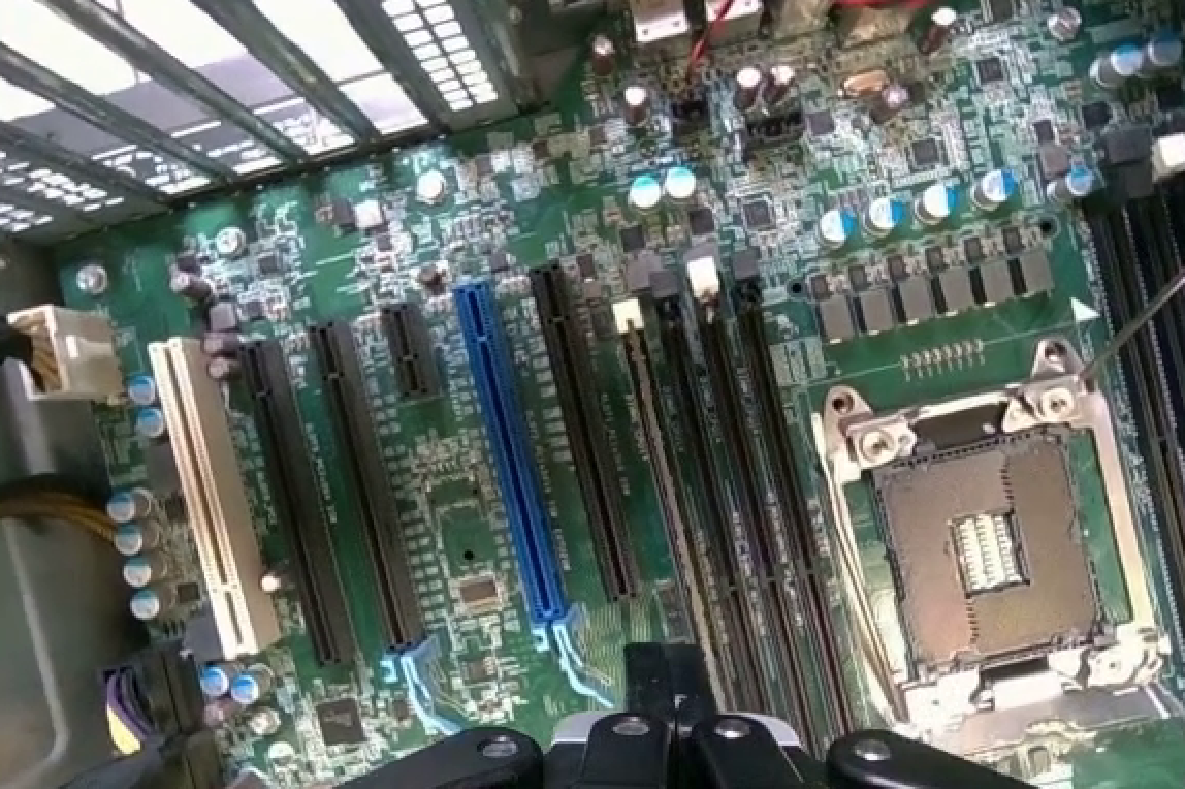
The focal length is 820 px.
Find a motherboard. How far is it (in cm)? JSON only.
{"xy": [698, 352], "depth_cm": 21.6}
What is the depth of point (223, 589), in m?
0.213
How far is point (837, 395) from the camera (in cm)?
21.4
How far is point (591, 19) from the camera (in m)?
0.210
